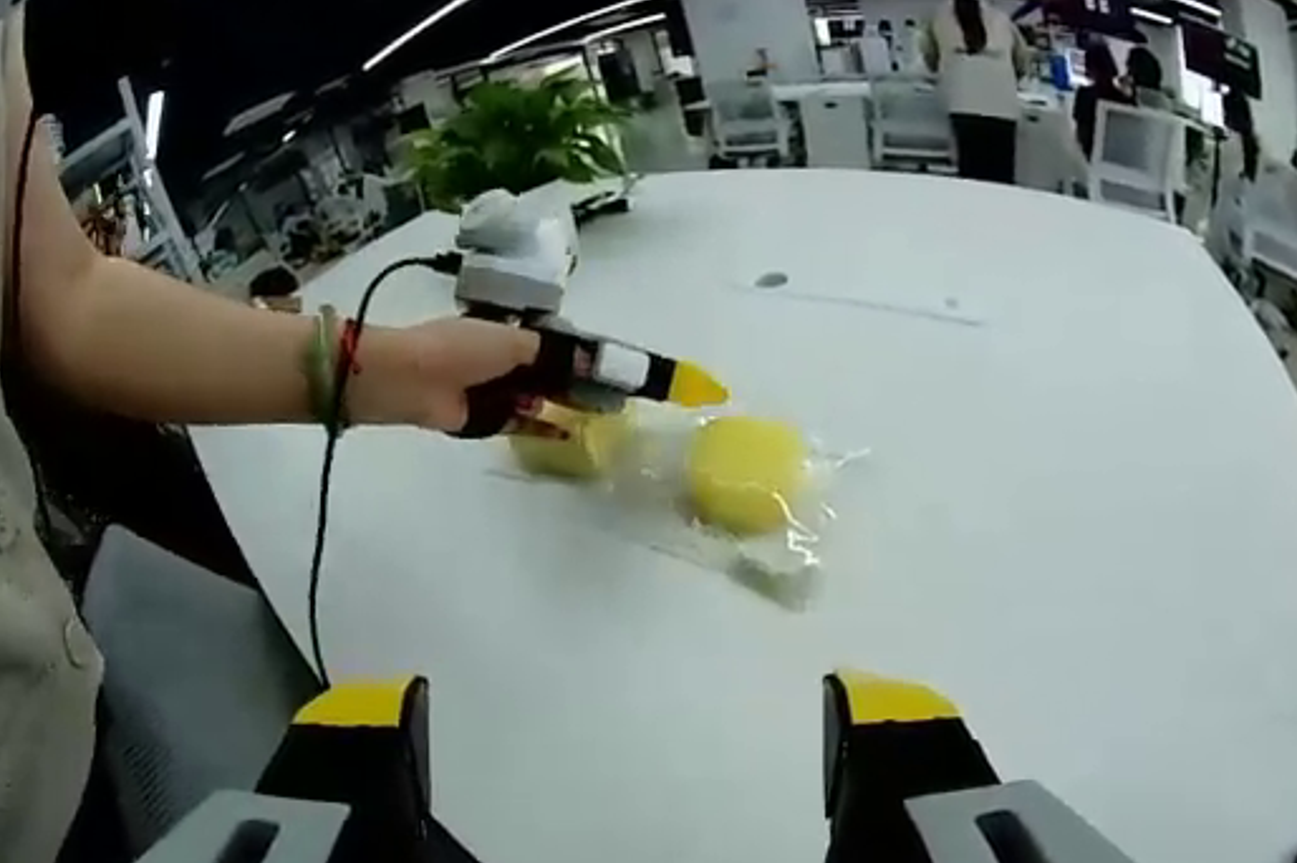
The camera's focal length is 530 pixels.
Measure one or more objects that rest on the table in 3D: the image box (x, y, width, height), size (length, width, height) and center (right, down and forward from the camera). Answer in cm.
1. yellow round object: [689, 416, 116, 119], [7.4, 7.2, 4.2], [6.3, 3.3, 33.9] cm

